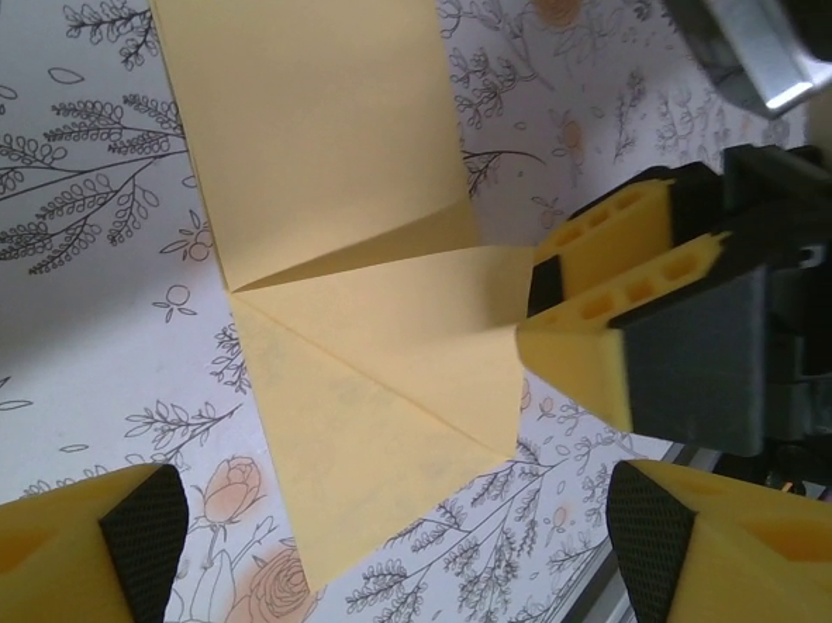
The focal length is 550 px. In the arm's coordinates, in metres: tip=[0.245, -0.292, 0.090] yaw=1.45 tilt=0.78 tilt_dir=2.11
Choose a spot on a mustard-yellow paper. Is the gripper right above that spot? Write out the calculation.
Mustard-yellow paper: at (376, 317)
Spot straight below the gripper: (229, 410)
Gap right in the image ≈ 0.049 m
Gap up in the image ≈ 0.024 m
Image right, in the arm's axes = (cos(yaw), sin(yaw)) = (cos(1.45), sin(1.45)) = (0.121, 0.993)
Image up, in the arm's axes = (-sin(yaw), cos(yaw)) = (-0.993, 0.121)
Move = gap right × image right + gap up × image up = 0.049 × (0.121, 0.993) + 0.024 × (-0.993, 0.121) = (-0.018, 0.052) m
New position = tip + move = (0.245, -0.292) + (-0.018, 0.052) = (0.227, -0.240) m
Length of the move = √((-0.018)² + 0.052²) = 0.055 m
Lined up (within 0.02 m)? 0.055 ≥ 0.02, so no
